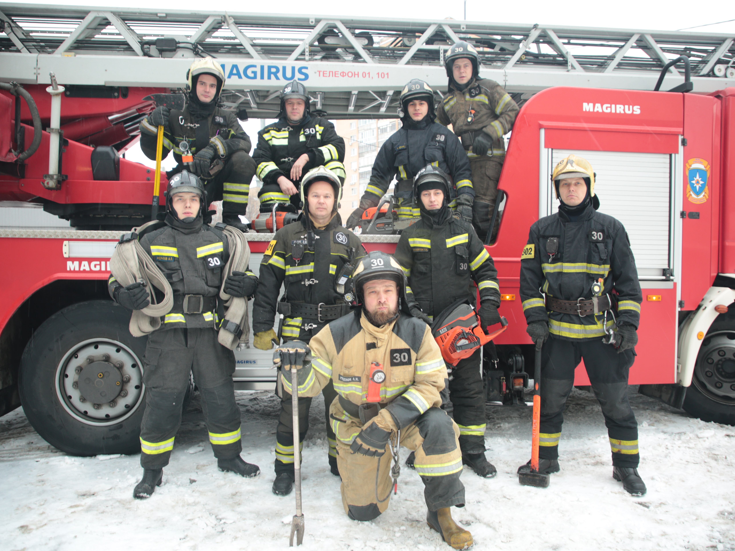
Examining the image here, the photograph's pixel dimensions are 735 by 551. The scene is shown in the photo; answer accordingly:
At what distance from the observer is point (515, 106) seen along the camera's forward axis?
388cm

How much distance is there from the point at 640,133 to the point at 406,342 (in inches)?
102

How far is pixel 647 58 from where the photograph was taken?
462cm

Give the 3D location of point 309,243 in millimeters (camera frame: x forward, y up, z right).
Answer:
(3209, 212, -381)

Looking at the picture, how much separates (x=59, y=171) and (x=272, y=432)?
2.61 meters

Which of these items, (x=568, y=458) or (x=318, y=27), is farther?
(x=318, y=27)

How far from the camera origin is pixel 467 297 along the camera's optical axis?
3.46m

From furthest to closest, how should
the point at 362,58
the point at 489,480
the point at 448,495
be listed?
the point at 362,58 > the point at 489,480 > the point at 448,495

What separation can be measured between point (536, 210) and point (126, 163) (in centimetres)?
331

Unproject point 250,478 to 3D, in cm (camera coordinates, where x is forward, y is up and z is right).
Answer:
(320, -132, -76)

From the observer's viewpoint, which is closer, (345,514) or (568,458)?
(345,514)

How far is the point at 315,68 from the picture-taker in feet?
13.8

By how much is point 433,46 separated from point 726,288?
321 cm

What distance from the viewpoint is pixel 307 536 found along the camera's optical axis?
250 centimetres

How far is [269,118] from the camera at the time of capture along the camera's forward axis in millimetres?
5194

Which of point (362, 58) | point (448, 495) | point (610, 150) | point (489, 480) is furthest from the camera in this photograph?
point (362, 58)

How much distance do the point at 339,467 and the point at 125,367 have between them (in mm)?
1752

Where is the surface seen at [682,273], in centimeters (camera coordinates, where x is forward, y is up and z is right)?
(373, 2, 246)

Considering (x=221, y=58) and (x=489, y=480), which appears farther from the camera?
(x=221, y=58)

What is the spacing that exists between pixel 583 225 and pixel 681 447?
6.16 ft

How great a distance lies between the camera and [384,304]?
2.62 m

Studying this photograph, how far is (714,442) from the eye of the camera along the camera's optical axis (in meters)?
3.61

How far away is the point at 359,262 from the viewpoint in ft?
9.04
